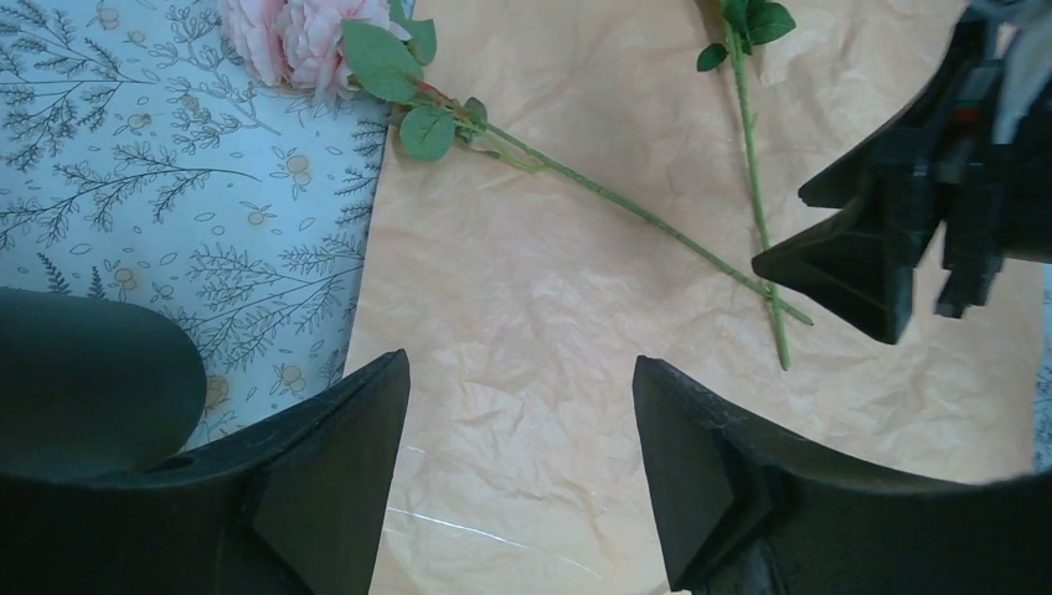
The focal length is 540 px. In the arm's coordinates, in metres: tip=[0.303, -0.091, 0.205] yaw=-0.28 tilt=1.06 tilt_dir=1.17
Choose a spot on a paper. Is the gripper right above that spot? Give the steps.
Paper: pixel (527, 288)
Going straight down, the gripper lands at: (462, 385)
Offset right in the image ≈ 0.041 m
Offset up in the image ≈ 0.062 m
Image right, in the arm's axes = (cos(yaw), sin(yaw)) = (cos(-0.28), sin(-0.28)) = (0.961, -0.276)
Image up, in the arm's axes = (-sin(yaw), cos(yaw)) = (0.276, 0.961)
Move = offset right × image right + offset up × image up = 0.041 × (0.961, -0.276) + 0.062 × (0.276, 0.961) = (0.057, 0.048) m
Goal = tip + move = (0.303, -0.091) + (0.057, 0.048) = (0.360, -0.043) m
Length of the move = √(0.057² + 0.048²) = 0.075 m
Lined up (within 0.02 m)? 0.075 ≥ 0.02, so no
